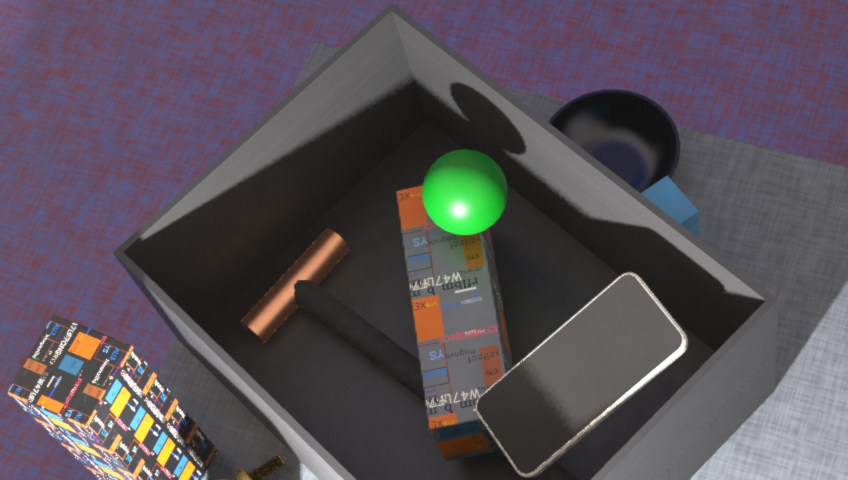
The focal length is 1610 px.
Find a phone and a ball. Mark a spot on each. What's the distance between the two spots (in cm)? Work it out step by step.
Phone: pixel (580, 374), depth ≈ 116.4 cm
Ball: pixel (464, 192), depth ≈ 122.2 cm
Difference in the image plane ≈ 15.7 cm
Depth difference = 122.2 − 116.4 = 5.8 cm
Total distance = √(difference in the image plane² + depth difference²) = √(15.7² + 5.8²) = 16.7 cm
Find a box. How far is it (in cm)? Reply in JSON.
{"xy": [109, 407], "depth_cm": 113.9}
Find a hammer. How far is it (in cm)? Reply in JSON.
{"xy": [344, 323], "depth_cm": 133.1}
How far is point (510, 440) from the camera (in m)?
1.174
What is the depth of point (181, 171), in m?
2.298
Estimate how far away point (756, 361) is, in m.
1.178
